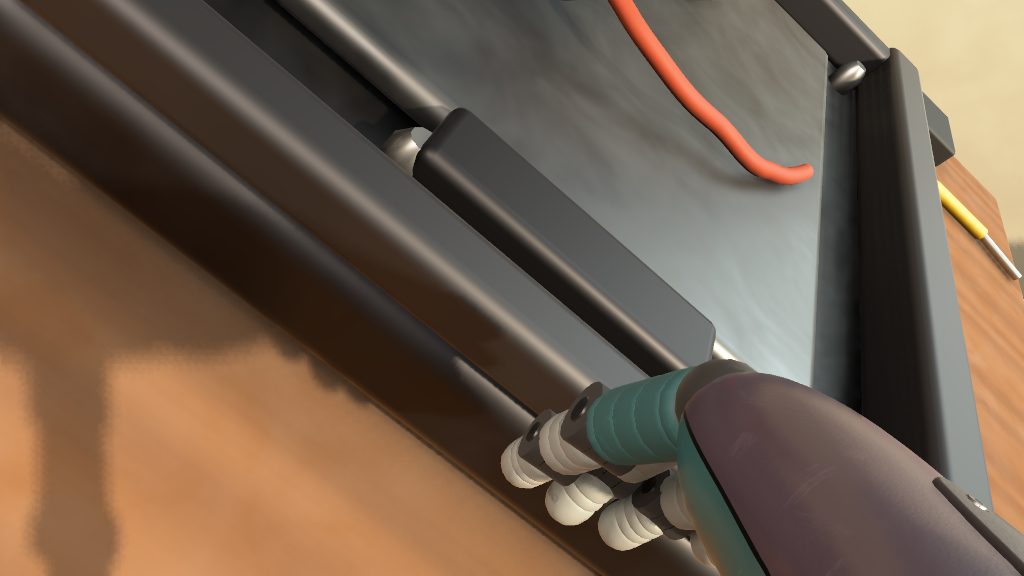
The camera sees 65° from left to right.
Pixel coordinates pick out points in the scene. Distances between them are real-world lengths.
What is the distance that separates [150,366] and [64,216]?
0.062m

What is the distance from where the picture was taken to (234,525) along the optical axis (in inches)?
10.12

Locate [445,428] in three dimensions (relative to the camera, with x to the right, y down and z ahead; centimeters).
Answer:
(-2.5, 5.2, 29.8)

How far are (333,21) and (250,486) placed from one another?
17.2 cm

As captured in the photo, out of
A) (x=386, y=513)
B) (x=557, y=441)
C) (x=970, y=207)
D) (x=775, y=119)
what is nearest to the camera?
(x=557, y=441)

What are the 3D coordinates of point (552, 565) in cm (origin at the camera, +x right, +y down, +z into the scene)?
(1.6, 11.2, 32.4)

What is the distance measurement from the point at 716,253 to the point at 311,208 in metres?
0.203

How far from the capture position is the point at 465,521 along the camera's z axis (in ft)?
1.017

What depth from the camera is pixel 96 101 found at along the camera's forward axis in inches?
10.04

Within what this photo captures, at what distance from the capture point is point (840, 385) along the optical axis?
1.406 ft

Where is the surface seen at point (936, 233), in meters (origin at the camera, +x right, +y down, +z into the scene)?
(0.272, -0.035, 0.513)

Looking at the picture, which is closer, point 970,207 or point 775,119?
point 775,119

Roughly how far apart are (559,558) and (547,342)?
11.4 cm

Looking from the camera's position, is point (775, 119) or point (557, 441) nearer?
point (557, 441)

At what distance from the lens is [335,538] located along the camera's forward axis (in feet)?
0.902

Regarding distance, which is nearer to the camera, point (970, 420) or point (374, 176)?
point (374, 176)

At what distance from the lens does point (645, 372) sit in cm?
30.4

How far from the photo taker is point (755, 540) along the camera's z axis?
3.92 inches

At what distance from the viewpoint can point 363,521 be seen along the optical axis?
284 mm

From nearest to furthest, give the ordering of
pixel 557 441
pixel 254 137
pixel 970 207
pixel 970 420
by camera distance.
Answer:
pixel 557 441, pixel 254 137, pixel 970 420, pixel 970 207

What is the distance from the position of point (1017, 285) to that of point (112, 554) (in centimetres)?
98.6

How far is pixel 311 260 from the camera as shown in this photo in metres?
0.269

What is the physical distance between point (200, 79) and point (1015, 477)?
67.4 centimetres
